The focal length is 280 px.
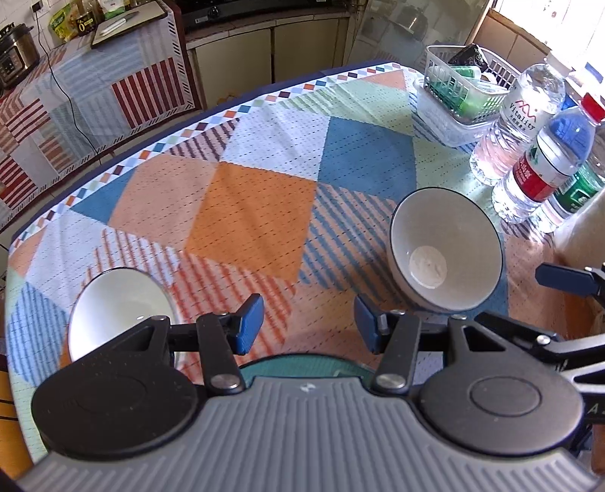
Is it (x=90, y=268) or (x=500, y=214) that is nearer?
(x=90, y=268)

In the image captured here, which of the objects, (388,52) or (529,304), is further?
(388,52)

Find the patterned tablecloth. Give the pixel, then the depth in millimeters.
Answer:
[250,212], 304 millimeters

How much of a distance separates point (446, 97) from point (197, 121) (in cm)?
35.5

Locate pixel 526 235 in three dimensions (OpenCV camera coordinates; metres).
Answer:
(0.305, 0.003, 0.300)

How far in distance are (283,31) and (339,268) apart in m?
1.119

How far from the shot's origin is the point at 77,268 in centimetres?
26.2

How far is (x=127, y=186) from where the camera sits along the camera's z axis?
317 mm

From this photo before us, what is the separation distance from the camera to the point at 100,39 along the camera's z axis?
0.555 m

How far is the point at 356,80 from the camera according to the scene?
1.416 feet

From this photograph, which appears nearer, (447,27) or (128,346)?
(128,346)

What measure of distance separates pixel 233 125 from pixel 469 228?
0.325m

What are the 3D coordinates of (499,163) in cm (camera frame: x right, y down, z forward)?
(24.9, -9.1, 29.2)

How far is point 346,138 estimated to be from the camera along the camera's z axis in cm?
36.1

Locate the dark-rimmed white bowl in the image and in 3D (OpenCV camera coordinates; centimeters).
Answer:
[446, 250], at (14.4, 1.7, 26.2)

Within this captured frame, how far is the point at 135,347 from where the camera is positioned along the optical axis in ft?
0.245

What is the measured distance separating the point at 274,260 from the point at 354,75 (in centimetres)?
36.6

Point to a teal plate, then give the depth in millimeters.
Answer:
(303, 365), 196 millimeters

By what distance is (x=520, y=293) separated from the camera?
10.41 inches

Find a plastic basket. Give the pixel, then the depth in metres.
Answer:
(465, 87), 0.272 metres

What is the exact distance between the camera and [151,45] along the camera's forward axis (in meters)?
0.708
